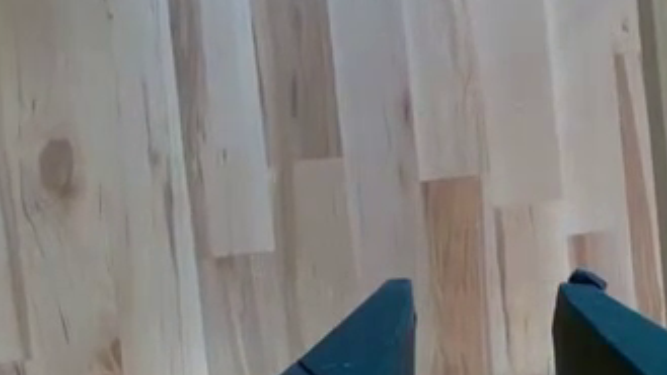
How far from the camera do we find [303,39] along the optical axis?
0.389 meters

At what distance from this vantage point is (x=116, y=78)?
0.380 metres

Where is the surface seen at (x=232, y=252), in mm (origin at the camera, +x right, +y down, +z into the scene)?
(-56, 37, 385)

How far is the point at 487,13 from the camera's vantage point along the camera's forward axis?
39.8 centimetres

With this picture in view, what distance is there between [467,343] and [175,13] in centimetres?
25.7

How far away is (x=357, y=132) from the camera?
0.391 m

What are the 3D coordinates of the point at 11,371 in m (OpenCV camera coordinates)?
(-0.170, 0.099, 0.376)

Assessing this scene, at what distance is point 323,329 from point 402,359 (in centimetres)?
31.6

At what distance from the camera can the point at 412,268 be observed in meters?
0.394

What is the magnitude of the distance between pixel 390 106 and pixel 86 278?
195 millimetres

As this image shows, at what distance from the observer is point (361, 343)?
80 mm

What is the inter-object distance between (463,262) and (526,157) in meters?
0.077

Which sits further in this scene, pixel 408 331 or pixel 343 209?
pixel 343 209

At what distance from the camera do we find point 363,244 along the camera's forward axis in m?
0.392

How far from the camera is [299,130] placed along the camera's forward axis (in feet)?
1.274

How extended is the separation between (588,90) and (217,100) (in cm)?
22.8

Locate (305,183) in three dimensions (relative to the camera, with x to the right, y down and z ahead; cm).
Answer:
(-1.5, -0.2, 38.9)

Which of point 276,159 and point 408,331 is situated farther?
point 276,159

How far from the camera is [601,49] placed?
15.91 inches

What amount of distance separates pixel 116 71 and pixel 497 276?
25.0 cm

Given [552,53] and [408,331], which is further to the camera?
[552,53]
